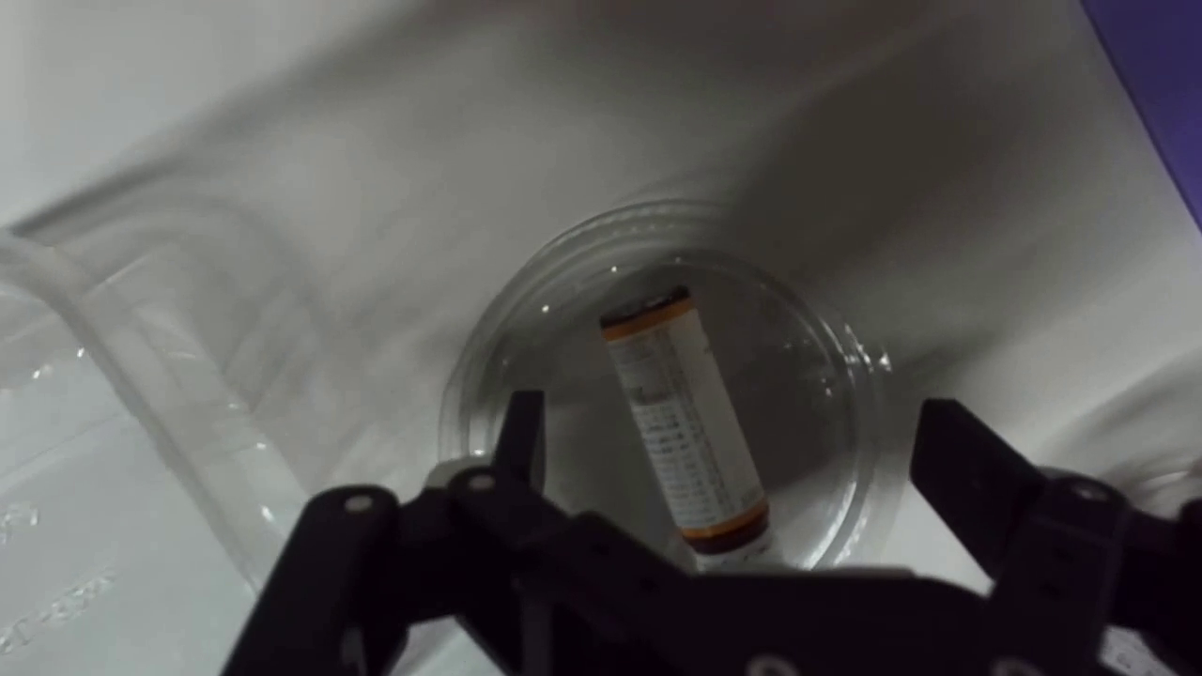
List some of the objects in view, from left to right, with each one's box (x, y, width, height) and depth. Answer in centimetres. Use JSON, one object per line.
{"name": "clear plastic container", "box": [0, 168, 393, 507], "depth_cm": 18.5}
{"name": "clear round plastic lid", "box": [439, 202, 465, 365], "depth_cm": 19.2}
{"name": "small labeled vial", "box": [600, 286, 179, 285], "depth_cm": 16.4}

